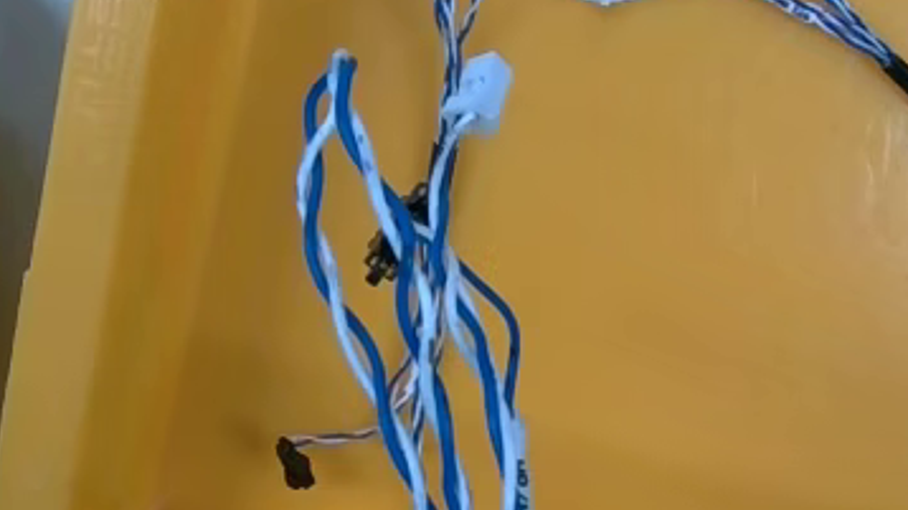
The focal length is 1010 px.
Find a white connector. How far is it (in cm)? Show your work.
Pixel: (483, 90)
Opposite edges: (469, 118), (501, 57)
Size in pixels = √((501 − 469)² + (118 − 57)²) = 69 px
Real size ≈ 1.7 cm
Depth = focal length × real size ÷ size in pixels = 1010 × 1.7 ÷ 69 = 24.9 cm
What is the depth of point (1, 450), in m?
0.21
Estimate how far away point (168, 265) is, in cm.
24.7
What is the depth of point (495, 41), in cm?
25.0
